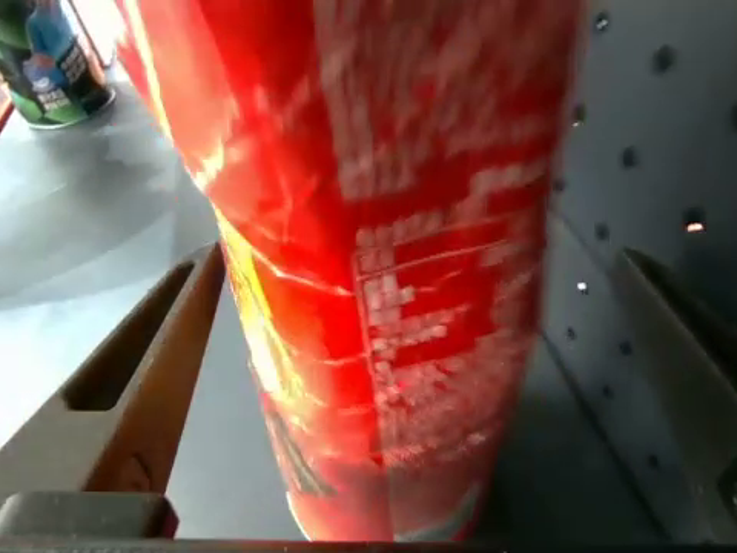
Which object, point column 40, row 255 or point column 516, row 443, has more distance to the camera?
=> point column 40, row 255
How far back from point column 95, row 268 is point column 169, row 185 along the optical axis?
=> 5.5 cm
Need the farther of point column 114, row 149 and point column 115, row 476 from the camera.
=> point column 114, row 149
